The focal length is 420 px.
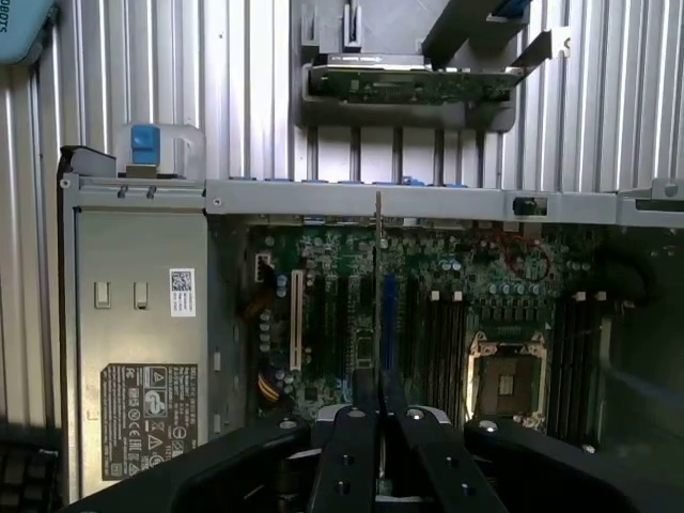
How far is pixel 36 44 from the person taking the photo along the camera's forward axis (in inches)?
13.31

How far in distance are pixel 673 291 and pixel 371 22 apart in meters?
0.33

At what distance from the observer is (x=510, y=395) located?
397mm

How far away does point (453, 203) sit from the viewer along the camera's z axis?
0.740ft

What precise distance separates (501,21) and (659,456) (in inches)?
14.92

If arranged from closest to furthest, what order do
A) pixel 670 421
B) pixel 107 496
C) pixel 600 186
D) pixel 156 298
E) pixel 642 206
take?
pixel 107 496 → pixel 156 298 → pixel 642 206 → pixel 670 421 → pixel 600 186

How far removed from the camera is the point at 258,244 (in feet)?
1.21

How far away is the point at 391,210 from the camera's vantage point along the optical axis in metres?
0.22

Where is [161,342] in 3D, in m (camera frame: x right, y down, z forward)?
(-0.095, 0.043, 0.221)

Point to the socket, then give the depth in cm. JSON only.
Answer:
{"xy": [508, 379], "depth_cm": 39.5}

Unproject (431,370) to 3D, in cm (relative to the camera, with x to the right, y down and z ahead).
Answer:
(8.3, 10.0, 38.7)

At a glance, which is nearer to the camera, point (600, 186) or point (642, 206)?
point (642, 206)

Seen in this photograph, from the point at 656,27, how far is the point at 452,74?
26.3 cm

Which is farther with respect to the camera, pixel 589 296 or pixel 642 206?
pixel 589 296

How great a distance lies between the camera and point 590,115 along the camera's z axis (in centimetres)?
40.7

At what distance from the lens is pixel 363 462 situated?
0.274 feet

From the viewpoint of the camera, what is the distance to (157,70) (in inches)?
14.49

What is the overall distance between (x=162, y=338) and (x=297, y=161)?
21.7 centimetres

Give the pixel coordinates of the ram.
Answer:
(378, 267)
